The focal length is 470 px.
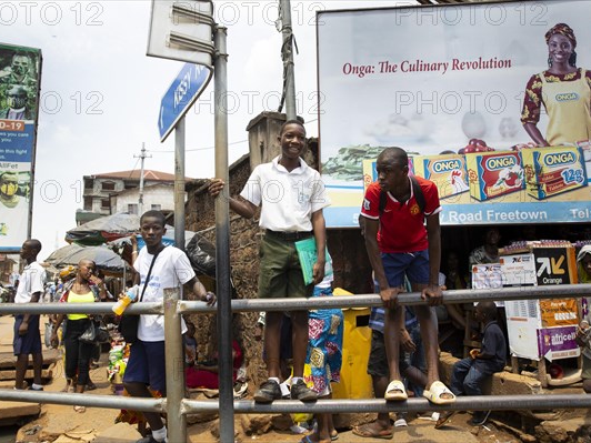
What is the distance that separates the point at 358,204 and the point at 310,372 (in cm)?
307

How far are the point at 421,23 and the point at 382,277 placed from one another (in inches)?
210

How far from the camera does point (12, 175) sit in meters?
6.37

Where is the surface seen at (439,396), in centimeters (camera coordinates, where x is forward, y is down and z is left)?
(242, 89, -73)

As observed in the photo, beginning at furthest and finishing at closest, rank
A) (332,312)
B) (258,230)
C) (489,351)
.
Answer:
(258,230), (489,351), (332,312)

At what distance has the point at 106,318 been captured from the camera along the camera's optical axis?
8.44 metres

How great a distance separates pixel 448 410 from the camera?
7.93 ft

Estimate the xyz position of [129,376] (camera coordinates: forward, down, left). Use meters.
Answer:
(3.37, 1.12, 1.20)

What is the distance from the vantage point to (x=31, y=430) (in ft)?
17.2

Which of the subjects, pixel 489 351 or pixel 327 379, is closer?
pixel 327 379

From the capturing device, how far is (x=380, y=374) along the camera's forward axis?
12.4 ft

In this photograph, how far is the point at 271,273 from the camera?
117 inches

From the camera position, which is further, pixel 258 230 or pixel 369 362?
pixel 258 230

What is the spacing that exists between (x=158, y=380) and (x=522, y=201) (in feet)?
16.4

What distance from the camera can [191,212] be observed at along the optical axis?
9.86 metres

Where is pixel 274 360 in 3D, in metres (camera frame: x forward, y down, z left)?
(2.90, 0.86, 0.13)

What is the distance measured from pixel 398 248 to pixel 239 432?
2.27 metres

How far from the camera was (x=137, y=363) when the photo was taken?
3.39m

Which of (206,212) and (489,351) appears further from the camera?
(206,212)

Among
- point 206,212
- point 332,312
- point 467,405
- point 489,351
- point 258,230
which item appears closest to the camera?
point 467,405

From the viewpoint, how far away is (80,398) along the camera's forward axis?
2.66 metres

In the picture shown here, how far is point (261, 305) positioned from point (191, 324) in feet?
18.6

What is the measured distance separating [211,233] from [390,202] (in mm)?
5414
